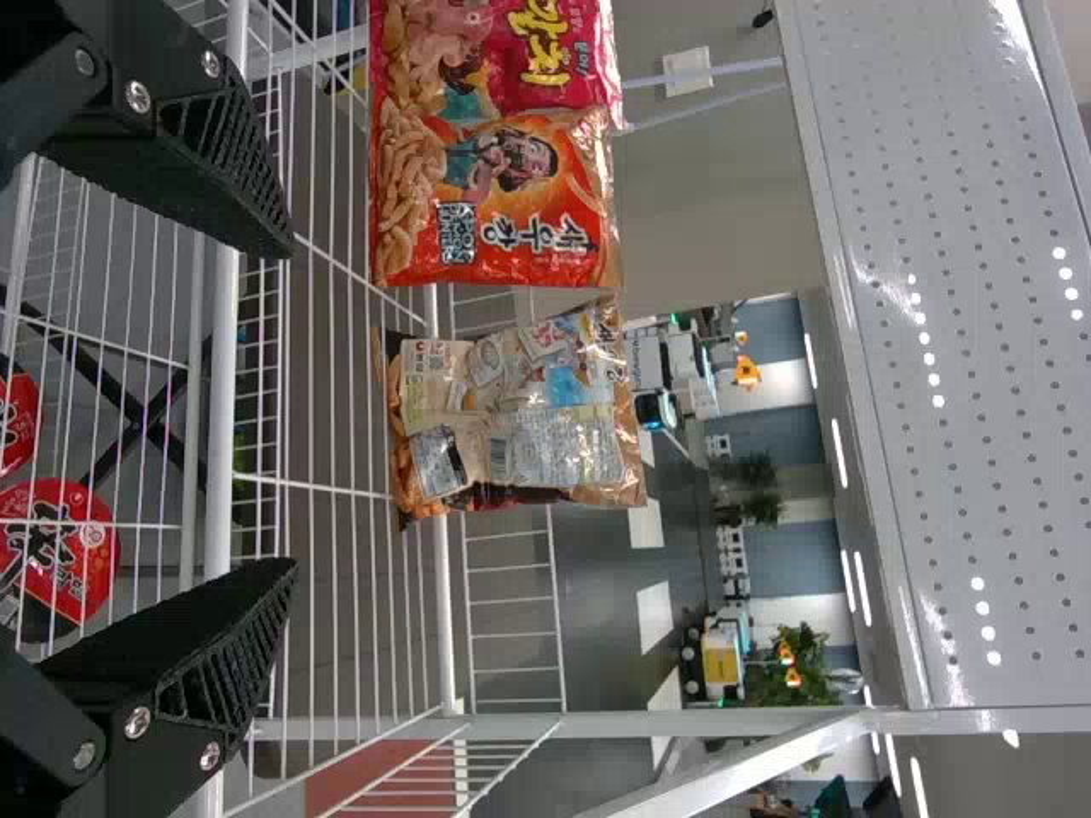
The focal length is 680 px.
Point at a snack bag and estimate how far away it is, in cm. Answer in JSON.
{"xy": [498, 203], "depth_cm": 55.4}
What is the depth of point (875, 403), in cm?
49.5
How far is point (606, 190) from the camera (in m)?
0.580
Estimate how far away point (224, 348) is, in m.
0.361
